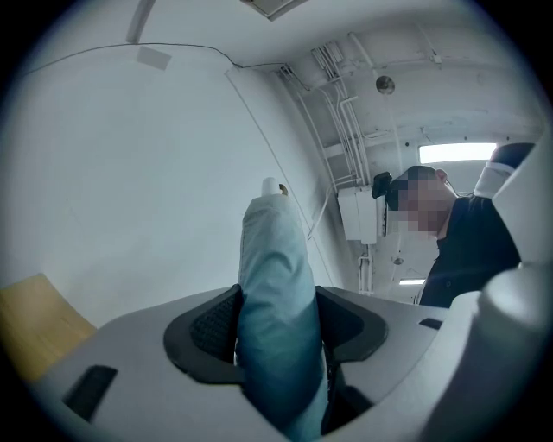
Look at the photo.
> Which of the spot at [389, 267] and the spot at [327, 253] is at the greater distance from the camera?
the spot at [389, 267]
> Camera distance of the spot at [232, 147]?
26.2 in
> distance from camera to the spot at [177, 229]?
17.4 in
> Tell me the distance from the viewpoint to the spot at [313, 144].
57.8 in
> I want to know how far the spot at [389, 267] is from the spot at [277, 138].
139.1 in
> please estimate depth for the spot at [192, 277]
18.1 in
